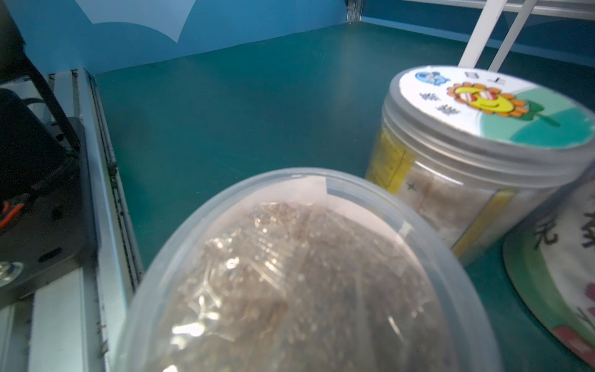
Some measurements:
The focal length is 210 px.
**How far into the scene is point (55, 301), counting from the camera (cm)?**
The range from the camera to point (55, 301) is 12.2 cm.

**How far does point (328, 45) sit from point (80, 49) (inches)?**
The actual distance between point (80, 49) and point (328, 45) is close to 19.2 in.

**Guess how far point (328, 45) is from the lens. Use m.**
The range from the camera to point (328, 45) is 0.524 m.

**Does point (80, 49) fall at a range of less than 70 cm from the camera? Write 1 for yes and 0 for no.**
1

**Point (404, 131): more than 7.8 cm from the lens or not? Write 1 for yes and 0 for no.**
1

